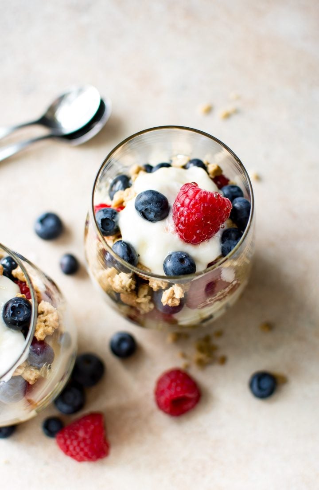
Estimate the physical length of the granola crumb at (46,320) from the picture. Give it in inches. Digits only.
0.7

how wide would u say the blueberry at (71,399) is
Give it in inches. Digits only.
0.7

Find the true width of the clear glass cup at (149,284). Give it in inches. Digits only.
3.1

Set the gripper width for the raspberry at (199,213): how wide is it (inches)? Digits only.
1.0

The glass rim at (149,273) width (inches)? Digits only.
2.7

